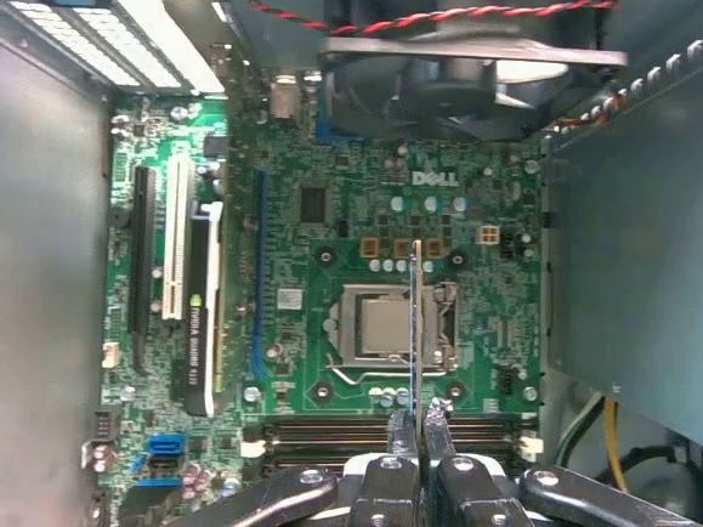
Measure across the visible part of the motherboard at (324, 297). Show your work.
Physical size ≈ 24.3 cm
Edge pixels: (106, 295), (538, 299)
Size in the image = √((538 - 106)² + (299 - 295)²) = 432 px
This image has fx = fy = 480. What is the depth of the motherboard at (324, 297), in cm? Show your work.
Depth = focal length × physical size / size in the image = 480 × 24.3 / 432 = 27.0 cm
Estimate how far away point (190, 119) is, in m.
0.269
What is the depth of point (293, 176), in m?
0.273
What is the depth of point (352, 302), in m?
0.268
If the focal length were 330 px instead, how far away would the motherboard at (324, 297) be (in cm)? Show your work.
Depth = focal length × physical size / size in the image = 330 × 24.3 / 432 = 18.6 cm
